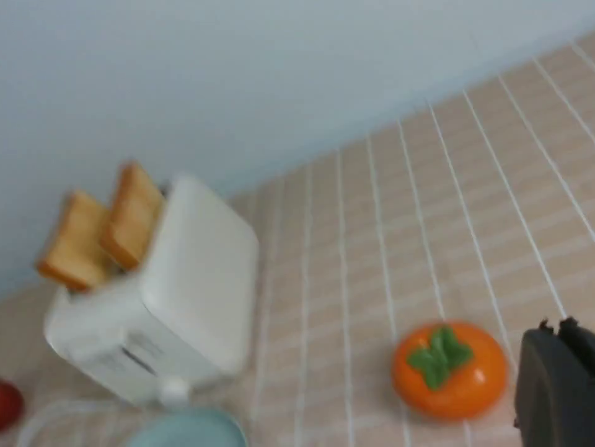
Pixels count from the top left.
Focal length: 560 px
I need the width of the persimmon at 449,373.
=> 0.084 m
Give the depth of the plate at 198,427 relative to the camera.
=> 0.534 m
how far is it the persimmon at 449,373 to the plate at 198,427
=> 0.262 m
